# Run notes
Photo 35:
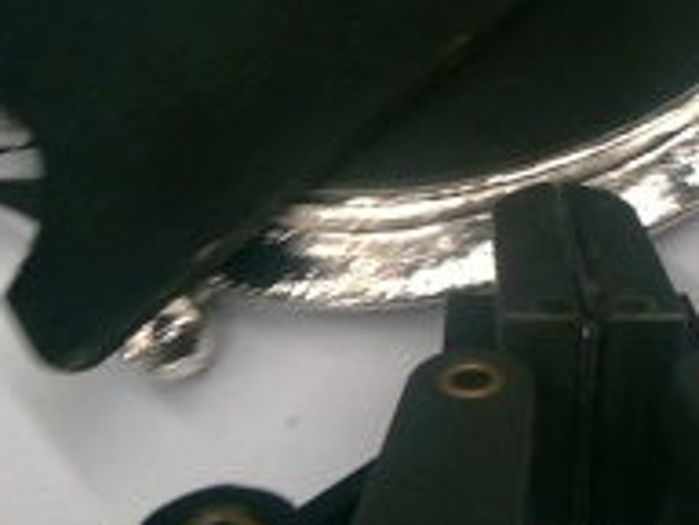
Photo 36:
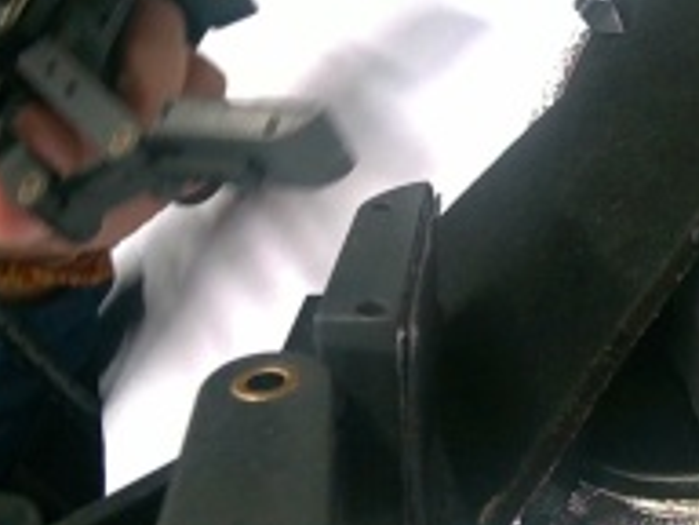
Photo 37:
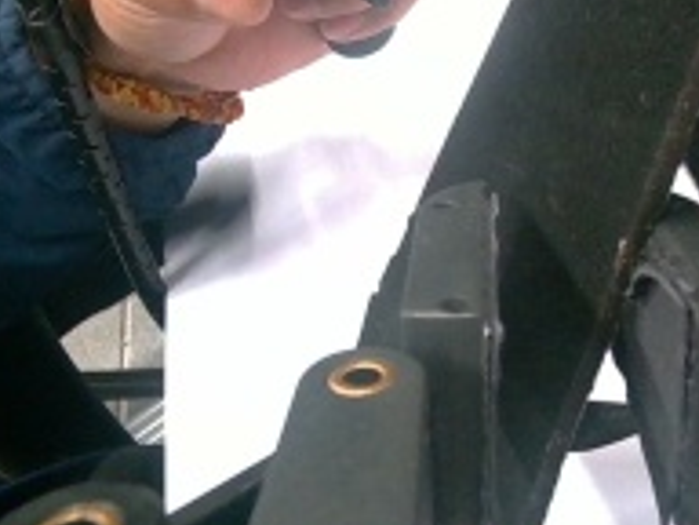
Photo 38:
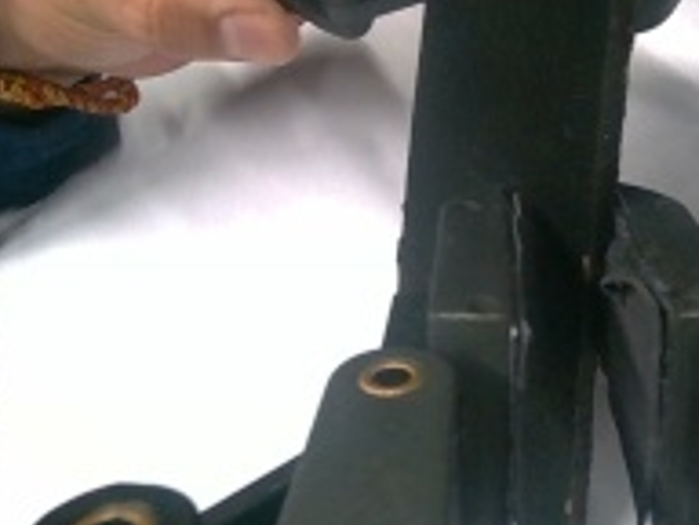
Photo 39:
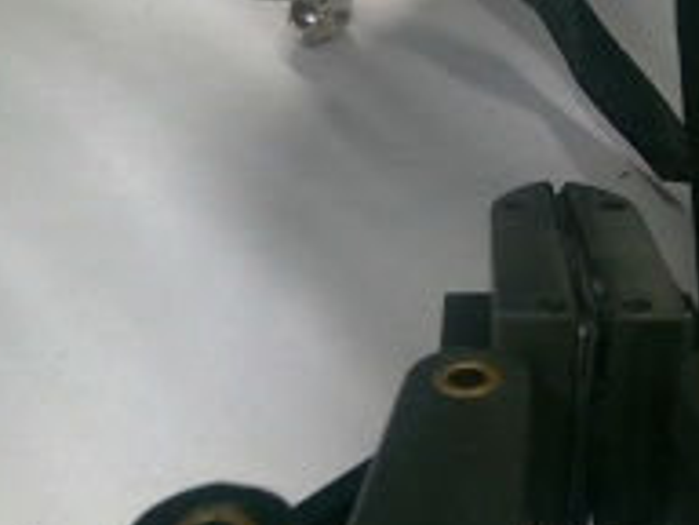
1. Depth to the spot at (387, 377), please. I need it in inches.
4.8 inches
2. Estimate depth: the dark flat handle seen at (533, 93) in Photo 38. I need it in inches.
3.6 inches
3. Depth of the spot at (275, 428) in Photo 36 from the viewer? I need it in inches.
2.6 inches
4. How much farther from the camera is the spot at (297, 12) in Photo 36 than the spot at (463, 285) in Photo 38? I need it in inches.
11.2 inches
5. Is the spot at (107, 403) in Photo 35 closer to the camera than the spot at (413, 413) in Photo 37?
no
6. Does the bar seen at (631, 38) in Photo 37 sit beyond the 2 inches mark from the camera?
yes
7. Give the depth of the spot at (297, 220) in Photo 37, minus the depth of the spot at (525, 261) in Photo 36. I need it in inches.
8.1 inches
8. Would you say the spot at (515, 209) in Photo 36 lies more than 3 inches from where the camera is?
yes
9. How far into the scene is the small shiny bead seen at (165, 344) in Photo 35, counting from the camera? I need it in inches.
4.6 inches
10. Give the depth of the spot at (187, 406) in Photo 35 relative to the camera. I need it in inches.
4.6 inches
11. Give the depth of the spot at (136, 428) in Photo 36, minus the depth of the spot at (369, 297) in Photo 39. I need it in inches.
7.3 inches
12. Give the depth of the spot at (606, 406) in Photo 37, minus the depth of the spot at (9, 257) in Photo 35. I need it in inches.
1.7 inches
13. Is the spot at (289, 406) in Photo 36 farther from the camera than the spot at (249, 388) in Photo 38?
no
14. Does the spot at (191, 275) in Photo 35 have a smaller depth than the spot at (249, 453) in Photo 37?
yes
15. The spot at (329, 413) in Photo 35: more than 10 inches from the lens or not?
no
